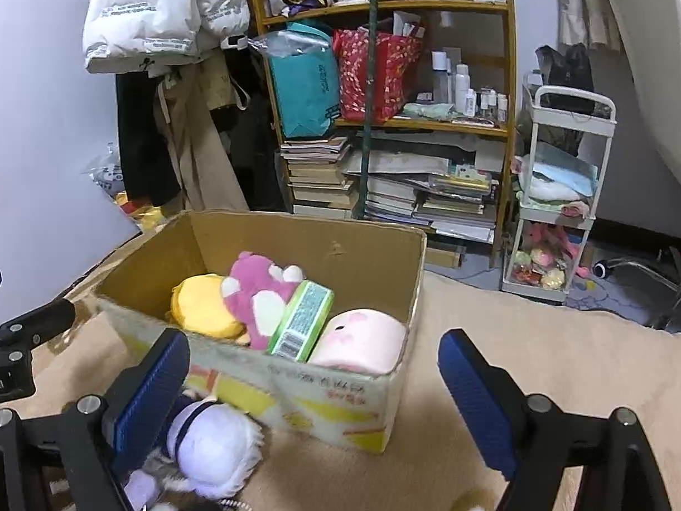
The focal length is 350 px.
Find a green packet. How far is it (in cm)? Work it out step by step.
Location: (308, 310)
Endpoints: (284, 314), (321, 331)
Apparent span = sqrt((321 - 284)^2 + (331 - 314)^2) = 41 px
Real span: about 3.0 cm
Depth = focal length * real span / apparent span = 350 * 3.0 / 41 = 25.6 cm
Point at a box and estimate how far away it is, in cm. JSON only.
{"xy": [372, 264], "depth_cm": 29.8}
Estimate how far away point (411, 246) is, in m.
0.275
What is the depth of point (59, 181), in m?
0.948
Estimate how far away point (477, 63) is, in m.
0.862
